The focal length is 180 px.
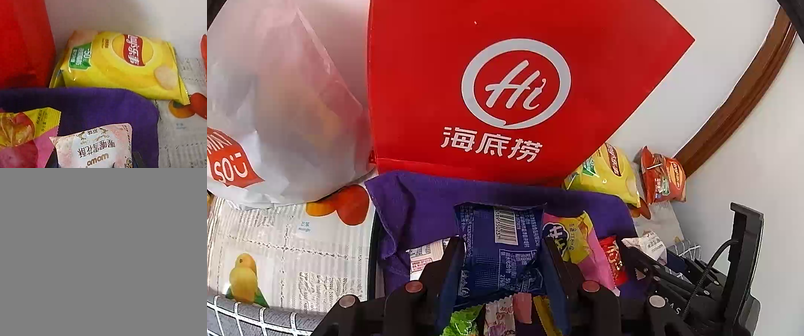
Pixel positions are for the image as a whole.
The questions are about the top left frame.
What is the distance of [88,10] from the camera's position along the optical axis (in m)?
0.27

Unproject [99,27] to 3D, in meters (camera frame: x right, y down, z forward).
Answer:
(-0.006, -0.095, 0.287)

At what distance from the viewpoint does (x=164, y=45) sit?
10.54 inches

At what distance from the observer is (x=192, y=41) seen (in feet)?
1.02

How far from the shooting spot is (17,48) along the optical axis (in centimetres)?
16.6

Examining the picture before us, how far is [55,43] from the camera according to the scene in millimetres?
298

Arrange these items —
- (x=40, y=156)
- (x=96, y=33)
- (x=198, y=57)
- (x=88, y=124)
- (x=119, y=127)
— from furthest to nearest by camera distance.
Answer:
(x=198, y=57) > (x=96, y=33) > (x=88, y=124) > (x=40, y=156) > (x=119, y=127)

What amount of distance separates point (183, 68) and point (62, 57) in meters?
0.21

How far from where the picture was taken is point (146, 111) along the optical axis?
195 mm

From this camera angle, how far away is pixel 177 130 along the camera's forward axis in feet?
0.70

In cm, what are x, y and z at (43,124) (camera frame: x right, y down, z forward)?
(-6.0, 3.9, 16.7)

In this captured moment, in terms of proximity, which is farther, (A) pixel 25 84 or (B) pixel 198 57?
(B) pixel 198 57

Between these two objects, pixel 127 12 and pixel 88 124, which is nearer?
pixel 88 124

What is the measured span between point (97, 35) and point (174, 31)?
14.4 cm

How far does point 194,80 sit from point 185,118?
0.09m

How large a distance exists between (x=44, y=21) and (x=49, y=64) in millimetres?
64

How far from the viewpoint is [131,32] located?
296mm

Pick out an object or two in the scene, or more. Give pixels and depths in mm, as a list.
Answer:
- white-pink pastry pack (95, 159): 94 mm
